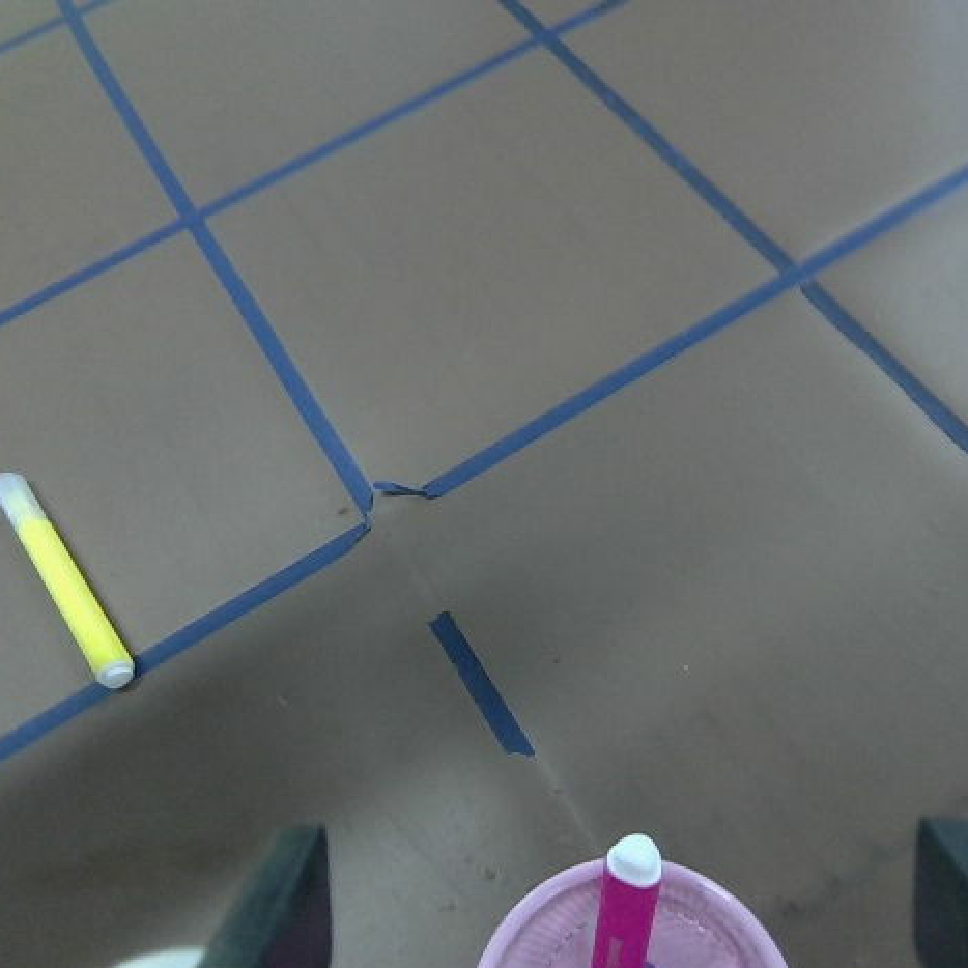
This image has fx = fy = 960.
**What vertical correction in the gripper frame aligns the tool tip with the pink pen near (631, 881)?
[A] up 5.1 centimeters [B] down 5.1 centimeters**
[B] down 5.1 centimeters

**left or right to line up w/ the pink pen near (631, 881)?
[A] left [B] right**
[B] right

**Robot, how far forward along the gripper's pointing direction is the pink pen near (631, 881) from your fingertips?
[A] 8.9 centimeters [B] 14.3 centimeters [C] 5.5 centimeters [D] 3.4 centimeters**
[A] 8.9 centimeters

